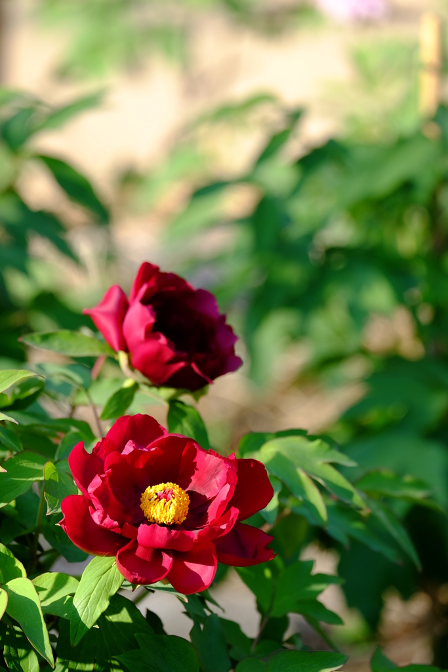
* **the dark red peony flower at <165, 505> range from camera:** 28.0 in
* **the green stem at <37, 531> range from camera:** 30.0 in
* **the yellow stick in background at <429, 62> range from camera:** 71.4 in
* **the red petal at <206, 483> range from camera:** 28.7 in
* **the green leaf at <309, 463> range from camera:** 32.3 in
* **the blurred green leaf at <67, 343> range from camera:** 33.2 in
